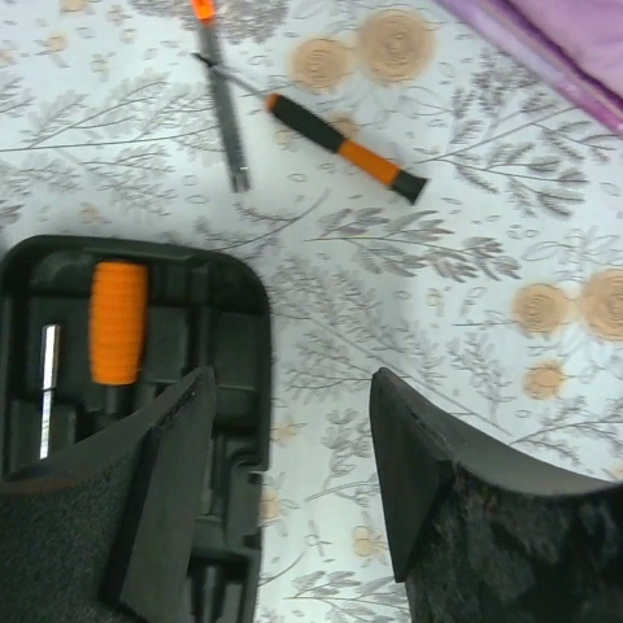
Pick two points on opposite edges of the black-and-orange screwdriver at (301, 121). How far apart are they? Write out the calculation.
True size ≈ 13.7 cm
Edge pixels: (201, 61), (419, 192)
Size in pixels = √((419 − 201)² + (192 − 61)²) = 254 px
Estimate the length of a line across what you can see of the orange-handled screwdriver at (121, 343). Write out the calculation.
True size ≈ 2.6 cm
Edge pixels: (90, 341), (143, 345)
Size in pixels = √((143 − 90)² + (345 − 341)²) = 53 px
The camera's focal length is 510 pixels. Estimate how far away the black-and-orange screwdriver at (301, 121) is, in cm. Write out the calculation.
Depth = focal length × true size ÷ size in pixels = 510 × 13.7 ÷ 254 = 27.5 cm
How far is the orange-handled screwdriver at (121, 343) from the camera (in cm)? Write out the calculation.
Depth = focal length × true size ÷ size in pixels = 510 × 2.6 ÷ 53 = 25.0 cm
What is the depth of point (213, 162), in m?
0.277
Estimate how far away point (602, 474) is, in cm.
27.3
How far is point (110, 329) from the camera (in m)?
0.253
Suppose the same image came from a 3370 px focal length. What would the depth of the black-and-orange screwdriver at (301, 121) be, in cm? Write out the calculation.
Depth = focal length × true size ÷ size in pixels = 3370 × 13.7 ÷ 254 = 181.8 cm
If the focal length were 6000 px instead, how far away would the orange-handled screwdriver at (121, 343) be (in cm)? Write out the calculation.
Depth = focal length × true size ÷ size in pixels = 6000 × 2.6 ÷ 53 = 294.3 cm
